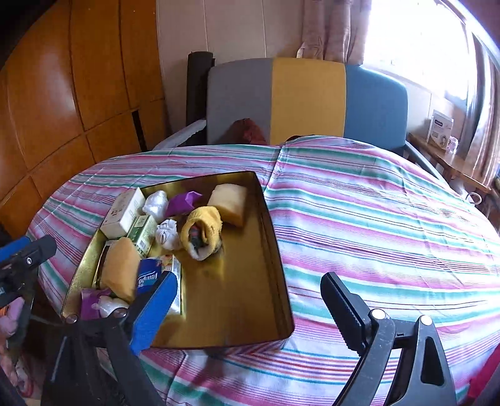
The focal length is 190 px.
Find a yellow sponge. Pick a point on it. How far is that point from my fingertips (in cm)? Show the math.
Where the fingertips would meet: pixel (250, 271), depth ~ 12.9 cm
Yellow sponge: pixel (228, 198), depth ~ 28.6 cm
Forward = object depth - fingertip depth = 28.6 - 12.9 = 15.7 cm
Right of the fingertips ~ -3.2 cm
Down from the fingertips ~ -6.7 cm
Distance = sqrt(forward**2 + right**2 + down**2) = sqrt(15.7**2 + (-3.2)**2 + (-6.7)**2) = 17.4 cm
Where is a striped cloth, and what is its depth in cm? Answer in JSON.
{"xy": [355, 210], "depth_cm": 32.2}
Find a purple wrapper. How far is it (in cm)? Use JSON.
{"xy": [181, 203], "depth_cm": 29.2}
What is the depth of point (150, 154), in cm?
58.3
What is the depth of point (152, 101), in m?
1.089
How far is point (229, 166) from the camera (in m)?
0.454
